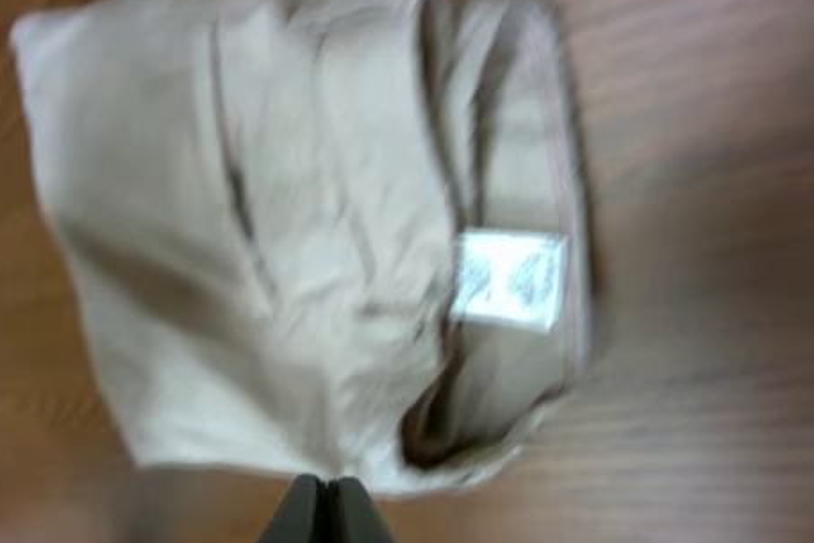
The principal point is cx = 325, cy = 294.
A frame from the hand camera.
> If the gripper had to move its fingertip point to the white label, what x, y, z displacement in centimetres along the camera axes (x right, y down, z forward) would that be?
(7.6, -4.8, 14.2)
